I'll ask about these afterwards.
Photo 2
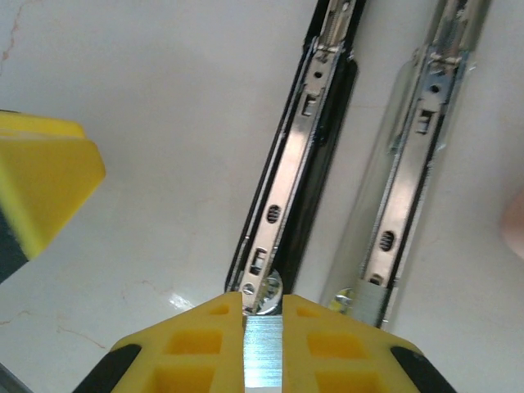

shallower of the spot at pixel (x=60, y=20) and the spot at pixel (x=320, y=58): The spot at pixel (x=320, y=58)
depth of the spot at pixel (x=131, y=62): 21.9 centimeters
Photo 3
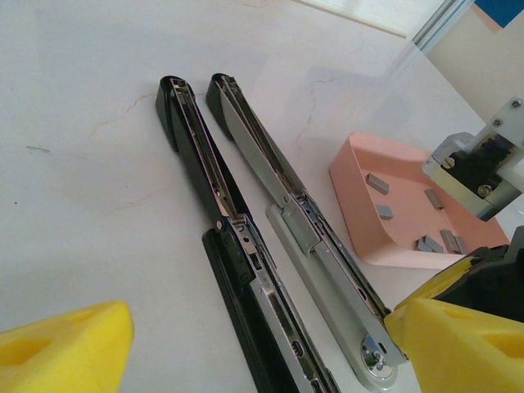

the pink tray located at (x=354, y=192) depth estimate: 28.8 centimeters
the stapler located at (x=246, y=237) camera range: 21.0 centimeters
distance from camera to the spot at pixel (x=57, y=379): 6.3 centimeters
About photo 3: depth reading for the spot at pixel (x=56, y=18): 28.8 centimeters
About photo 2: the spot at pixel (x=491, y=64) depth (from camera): 16.1 centimeters
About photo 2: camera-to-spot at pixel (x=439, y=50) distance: 14.2 centimeters
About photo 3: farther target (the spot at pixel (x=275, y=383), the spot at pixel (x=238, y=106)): The spot at pixel (x=238, y=106)
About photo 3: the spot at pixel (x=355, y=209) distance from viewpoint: 28.4 centimeters
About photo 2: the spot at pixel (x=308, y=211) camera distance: 17.1 centimeters
